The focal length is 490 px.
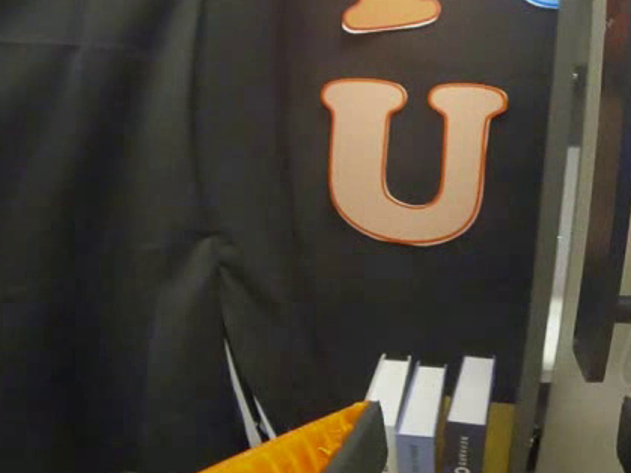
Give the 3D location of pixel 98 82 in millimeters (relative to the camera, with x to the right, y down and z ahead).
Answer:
(-361, -241, 667)

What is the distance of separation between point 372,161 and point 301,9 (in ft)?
1.175

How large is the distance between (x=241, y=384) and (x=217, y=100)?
648mm

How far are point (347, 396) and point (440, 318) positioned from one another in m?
0.288

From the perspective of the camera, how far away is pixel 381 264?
0.853m

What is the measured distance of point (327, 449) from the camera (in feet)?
0.409

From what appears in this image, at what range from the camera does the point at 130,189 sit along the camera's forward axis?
2.501 ft

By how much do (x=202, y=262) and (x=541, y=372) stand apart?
2.175 feet

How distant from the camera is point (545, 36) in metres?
0.656

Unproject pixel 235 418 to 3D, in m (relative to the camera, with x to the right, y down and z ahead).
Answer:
(-0.207, 0.442, 0.991)

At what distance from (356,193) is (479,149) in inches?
9.14

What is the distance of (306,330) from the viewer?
942mm

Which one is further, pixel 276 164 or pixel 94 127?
pixel 276 164

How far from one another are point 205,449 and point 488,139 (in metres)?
0.895

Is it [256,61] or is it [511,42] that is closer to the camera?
[511,42]

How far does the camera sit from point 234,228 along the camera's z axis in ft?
2.949

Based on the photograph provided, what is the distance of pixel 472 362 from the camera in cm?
52.2

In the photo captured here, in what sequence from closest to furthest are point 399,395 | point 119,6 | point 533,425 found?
point 533,425, point 399,395, point 119,6

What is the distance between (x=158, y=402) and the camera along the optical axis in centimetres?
83.1

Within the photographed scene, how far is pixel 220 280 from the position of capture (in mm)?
918

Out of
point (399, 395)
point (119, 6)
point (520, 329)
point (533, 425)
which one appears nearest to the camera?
point (533, 425)

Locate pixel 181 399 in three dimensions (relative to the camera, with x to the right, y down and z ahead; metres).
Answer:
(-0.285, 0.351, 0.868)

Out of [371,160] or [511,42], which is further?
[371,160]
